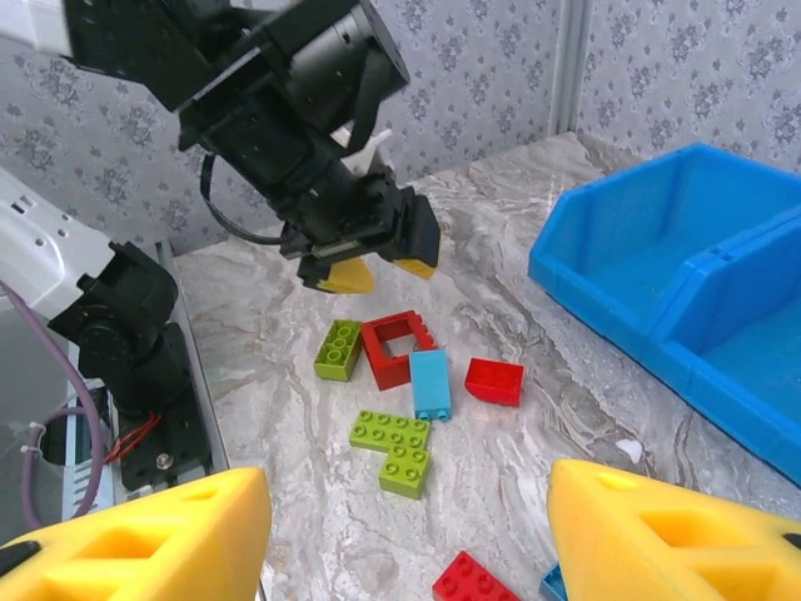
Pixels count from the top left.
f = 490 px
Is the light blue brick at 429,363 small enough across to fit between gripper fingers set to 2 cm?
No.
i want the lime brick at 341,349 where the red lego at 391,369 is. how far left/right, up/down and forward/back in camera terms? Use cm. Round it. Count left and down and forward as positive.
(-5, +2, -3)
